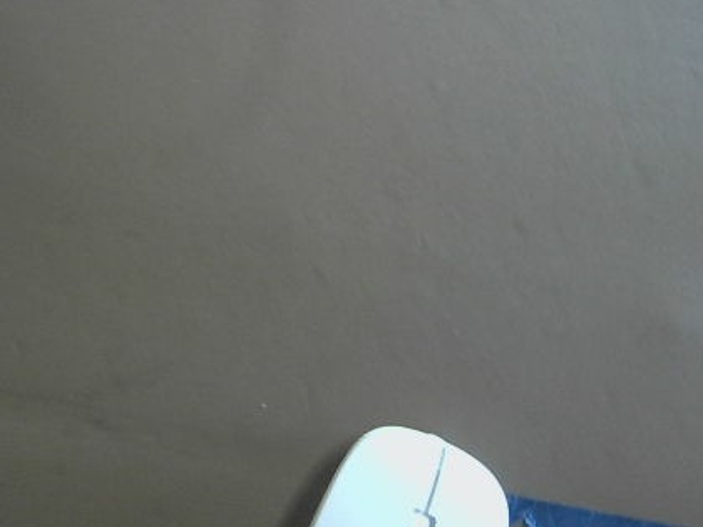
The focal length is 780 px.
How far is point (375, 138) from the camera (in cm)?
25.6
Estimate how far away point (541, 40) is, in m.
0.257
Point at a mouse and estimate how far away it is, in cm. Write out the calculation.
Position in the image: (405, 491)
Endpoints: (328, 488), (501, 488)
Size in the image = 501 − 328 = 173 px
Actual size ≈ 5.3 cm
Distance from the camera = focal length × actual size / size in the image = 780 × 5.3 / 173 = 23.9 cm
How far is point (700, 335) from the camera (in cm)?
25.3
